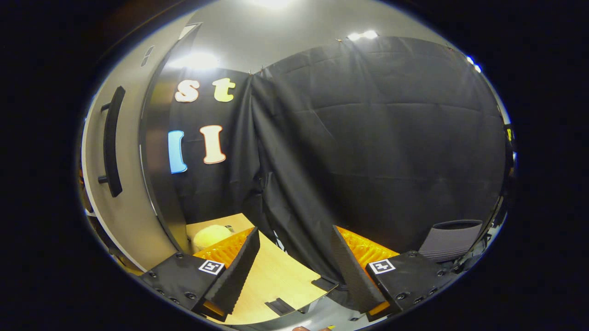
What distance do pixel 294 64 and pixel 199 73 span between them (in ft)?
2.450

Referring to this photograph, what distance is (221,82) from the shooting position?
89.2cm

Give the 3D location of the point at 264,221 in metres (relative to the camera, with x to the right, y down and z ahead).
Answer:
(-0.234, 0.465, 1.052)

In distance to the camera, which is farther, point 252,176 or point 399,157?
point 252,176

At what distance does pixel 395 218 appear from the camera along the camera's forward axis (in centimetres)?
49.0

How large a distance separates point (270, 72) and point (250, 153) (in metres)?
0.782

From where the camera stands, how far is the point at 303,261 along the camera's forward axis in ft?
2.724

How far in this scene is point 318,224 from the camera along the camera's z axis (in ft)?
2.550

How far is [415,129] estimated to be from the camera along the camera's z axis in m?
0.405

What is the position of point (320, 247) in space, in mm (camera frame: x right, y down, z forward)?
(151, 528, 750)

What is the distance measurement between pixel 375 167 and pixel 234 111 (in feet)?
3.529

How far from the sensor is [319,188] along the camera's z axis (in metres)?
0.769

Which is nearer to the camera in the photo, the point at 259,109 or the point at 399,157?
the point at 399,157

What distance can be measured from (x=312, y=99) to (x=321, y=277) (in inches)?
36.29

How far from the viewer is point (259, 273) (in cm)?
38.5

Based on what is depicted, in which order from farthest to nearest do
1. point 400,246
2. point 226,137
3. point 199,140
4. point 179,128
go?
point 226,137
point 199,140
point 179,128
point 400,246

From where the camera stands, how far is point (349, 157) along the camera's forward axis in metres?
0.618
